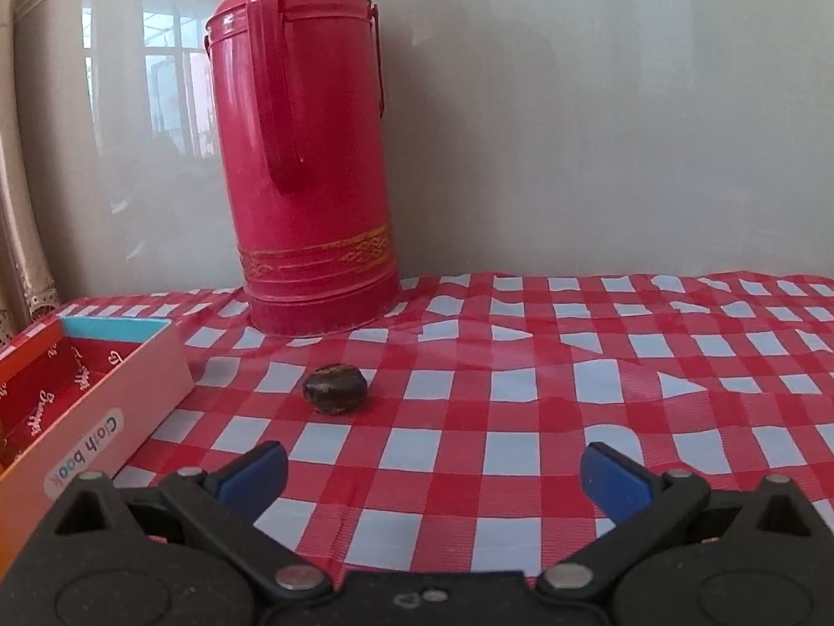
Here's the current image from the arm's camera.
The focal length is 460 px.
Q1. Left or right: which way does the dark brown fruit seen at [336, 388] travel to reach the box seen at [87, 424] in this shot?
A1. left

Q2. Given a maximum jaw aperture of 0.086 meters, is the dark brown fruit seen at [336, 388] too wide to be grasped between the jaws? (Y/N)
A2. N

